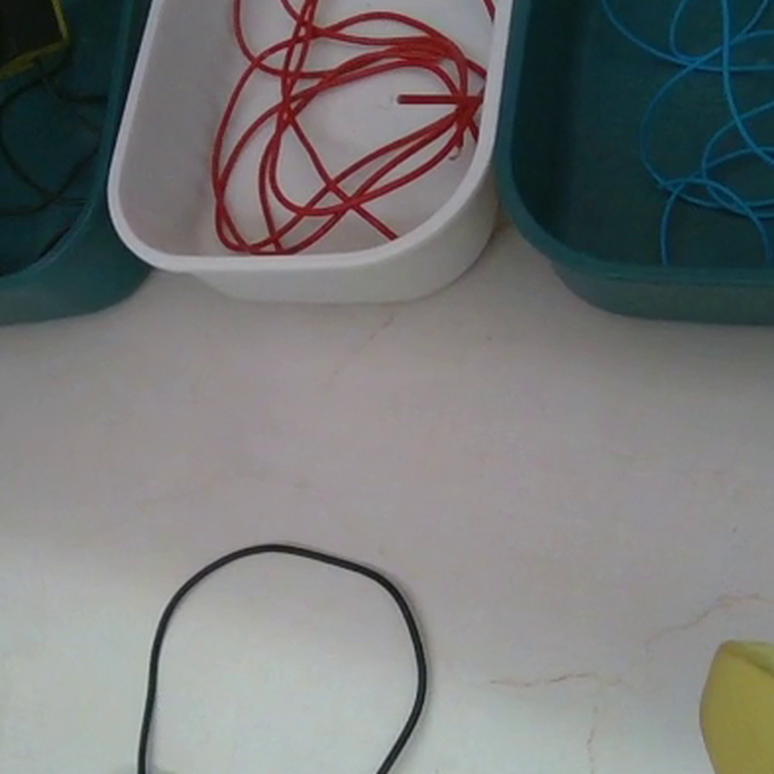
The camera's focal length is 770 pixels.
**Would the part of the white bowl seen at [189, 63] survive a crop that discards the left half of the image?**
no

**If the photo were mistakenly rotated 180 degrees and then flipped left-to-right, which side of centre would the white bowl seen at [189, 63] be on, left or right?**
left

